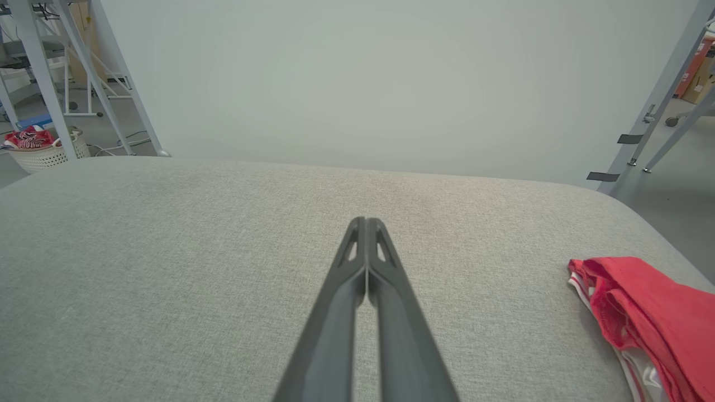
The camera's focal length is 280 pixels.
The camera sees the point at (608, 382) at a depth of 198 millimetres.
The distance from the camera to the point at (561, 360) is 211 millimetres.
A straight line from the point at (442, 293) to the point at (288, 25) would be 579 millimetres long.
